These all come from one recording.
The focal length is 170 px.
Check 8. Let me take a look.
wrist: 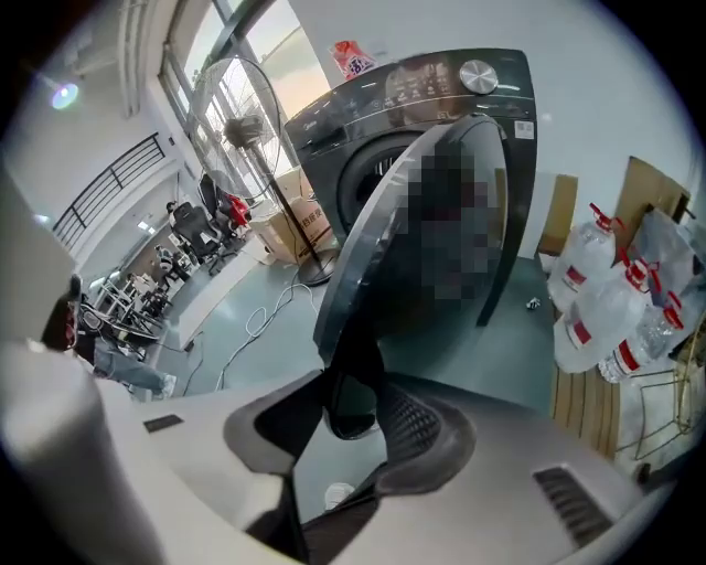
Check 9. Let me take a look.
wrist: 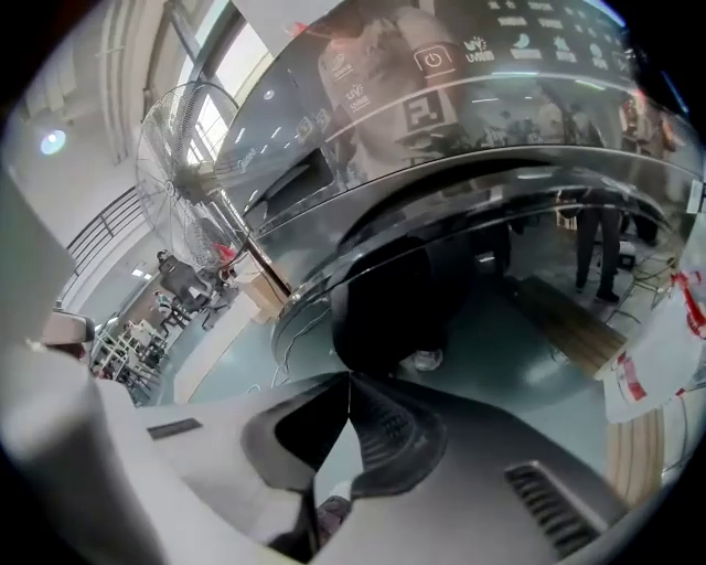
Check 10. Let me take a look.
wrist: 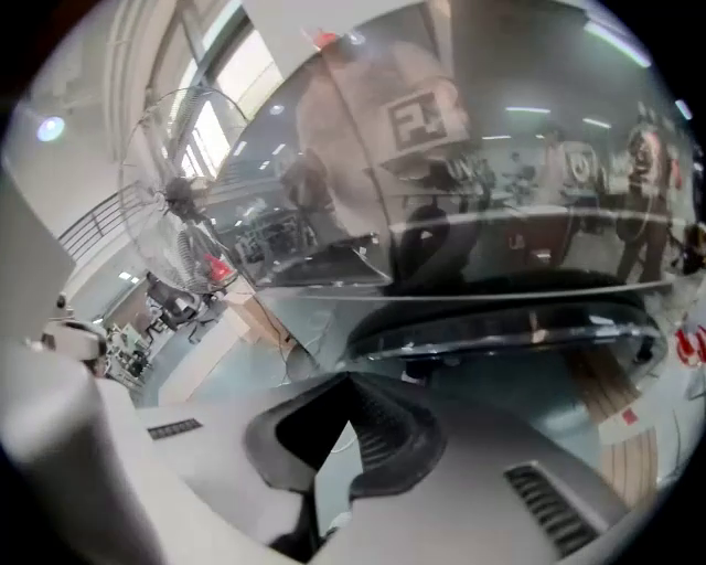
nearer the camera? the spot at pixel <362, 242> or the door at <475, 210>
door at <475, 210>
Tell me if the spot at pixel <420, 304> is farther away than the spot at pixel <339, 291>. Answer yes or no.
No
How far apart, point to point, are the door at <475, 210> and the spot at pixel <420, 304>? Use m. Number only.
0.062
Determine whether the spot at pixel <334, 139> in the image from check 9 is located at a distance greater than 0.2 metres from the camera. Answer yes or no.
No
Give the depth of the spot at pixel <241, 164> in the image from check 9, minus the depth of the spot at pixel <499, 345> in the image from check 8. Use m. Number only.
-0.371
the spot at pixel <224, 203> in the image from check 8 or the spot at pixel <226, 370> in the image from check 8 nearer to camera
spot at pixel <226, 370> in the image from check 8
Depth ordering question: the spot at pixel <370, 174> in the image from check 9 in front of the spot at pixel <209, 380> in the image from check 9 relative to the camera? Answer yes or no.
Yes
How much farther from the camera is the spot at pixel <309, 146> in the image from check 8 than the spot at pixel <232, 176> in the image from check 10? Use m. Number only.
0.273
